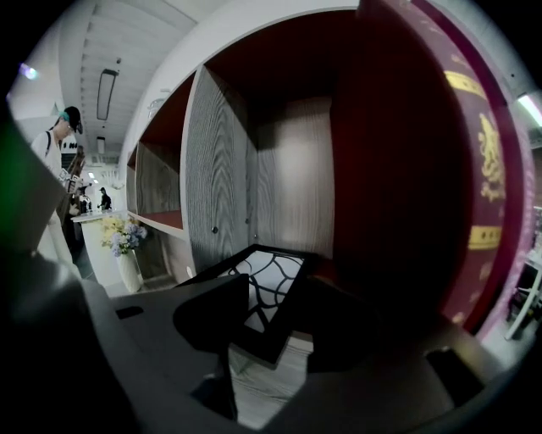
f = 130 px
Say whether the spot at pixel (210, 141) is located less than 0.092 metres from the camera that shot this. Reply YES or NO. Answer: NO
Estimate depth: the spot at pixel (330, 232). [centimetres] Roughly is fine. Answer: Approximately 18 centimetres
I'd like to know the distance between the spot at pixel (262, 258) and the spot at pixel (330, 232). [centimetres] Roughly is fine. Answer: Approximately 10 centimetres
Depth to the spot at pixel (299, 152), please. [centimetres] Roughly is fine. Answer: Approximately 18 centimetres
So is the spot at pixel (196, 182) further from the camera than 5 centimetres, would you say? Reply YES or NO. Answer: YES
